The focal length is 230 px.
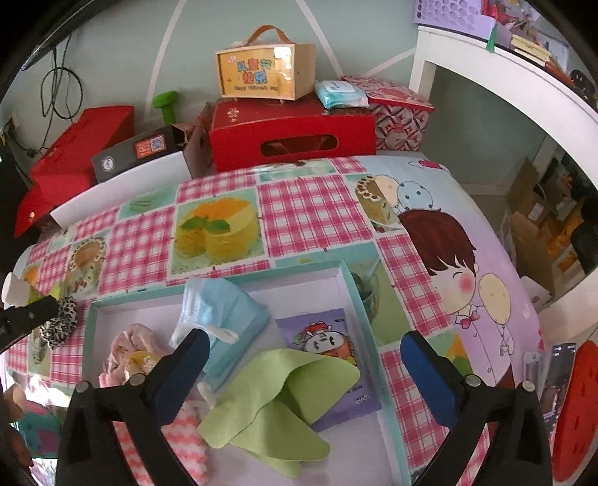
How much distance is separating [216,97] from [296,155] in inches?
13.34

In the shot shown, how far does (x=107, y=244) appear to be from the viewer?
25.3 cm

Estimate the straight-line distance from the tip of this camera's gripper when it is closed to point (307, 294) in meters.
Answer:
0.088

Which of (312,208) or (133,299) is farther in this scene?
(312,208)

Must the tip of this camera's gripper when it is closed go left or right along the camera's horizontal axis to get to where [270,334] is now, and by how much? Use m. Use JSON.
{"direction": "left", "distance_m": 0.030}

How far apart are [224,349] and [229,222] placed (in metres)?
0.161

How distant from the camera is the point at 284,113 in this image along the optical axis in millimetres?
371

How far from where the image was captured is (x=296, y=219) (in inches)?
10.69

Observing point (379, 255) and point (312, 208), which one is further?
point (312, 208)

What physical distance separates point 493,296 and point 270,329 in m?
0.257

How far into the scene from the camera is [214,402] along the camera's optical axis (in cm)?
15.6

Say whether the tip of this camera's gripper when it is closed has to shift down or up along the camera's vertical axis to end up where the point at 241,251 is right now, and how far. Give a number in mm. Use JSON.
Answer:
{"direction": "up", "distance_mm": 50}

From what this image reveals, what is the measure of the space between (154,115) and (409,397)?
31.47 inches

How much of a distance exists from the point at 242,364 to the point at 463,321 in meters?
0.224

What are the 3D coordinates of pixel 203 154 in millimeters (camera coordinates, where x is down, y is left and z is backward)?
(-226, 207, -406)

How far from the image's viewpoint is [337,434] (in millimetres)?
148

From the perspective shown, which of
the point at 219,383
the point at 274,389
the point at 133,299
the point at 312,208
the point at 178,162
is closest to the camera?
the point at 274,389

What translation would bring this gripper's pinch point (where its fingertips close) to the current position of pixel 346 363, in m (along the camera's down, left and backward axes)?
(0.034, -0.030, -0.020)

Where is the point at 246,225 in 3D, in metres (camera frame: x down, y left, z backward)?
(-0.045, 0.068, -0.266)

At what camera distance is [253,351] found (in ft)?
0.617

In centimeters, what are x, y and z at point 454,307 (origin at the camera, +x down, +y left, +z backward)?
(4.7, -16.3, -20.6)

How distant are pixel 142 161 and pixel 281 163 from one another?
25.6 cm

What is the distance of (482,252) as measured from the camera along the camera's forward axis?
237mm

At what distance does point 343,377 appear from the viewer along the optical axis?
15.1cm

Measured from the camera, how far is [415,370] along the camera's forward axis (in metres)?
0.085

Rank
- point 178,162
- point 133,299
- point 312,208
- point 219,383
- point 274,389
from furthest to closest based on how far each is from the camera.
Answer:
point 178,162, point 312,208, point 133,299, point 219,383, point 274,389

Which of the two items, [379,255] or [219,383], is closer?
[219,383]
